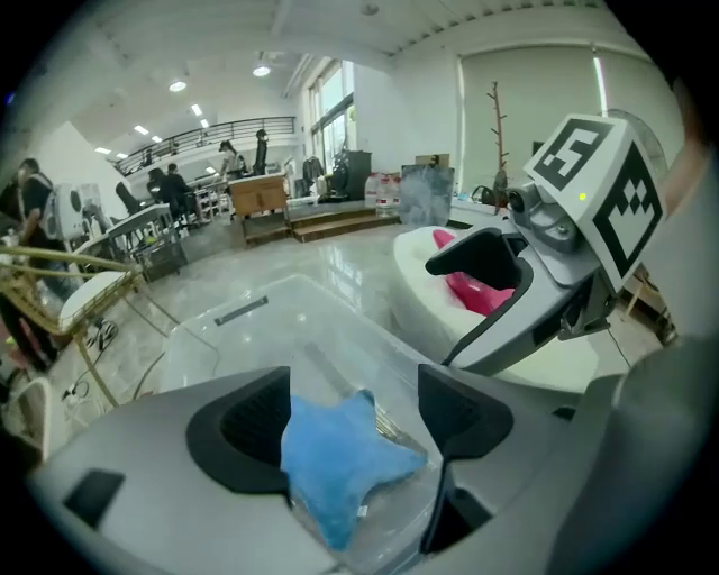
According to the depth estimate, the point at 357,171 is 2.75 m from the camera.
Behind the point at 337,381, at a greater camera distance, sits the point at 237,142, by 4.23 m.
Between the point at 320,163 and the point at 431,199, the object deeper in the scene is the point at 320,163.
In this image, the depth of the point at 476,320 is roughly 0.33 m.
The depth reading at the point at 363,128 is 2.98 m.
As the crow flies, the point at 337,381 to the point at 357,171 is 3.24 m.
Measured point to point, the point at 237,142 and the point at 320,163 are 3.67 m apart.
